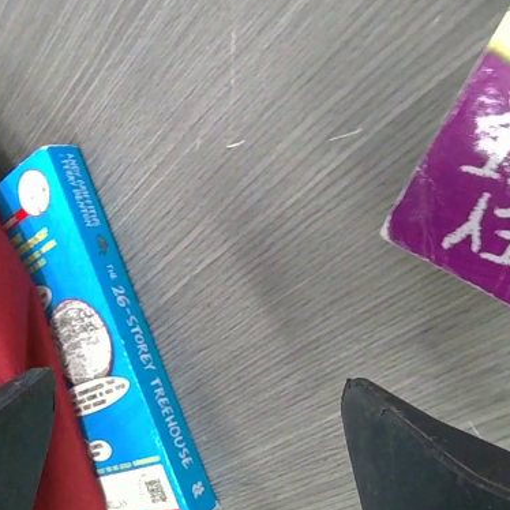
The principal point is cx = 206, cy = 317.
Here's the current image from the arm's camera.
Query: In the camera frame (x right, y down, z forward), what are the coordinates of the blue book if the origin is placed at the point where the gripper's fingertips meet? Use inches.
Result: (-1.9, 0.1, 4.4)
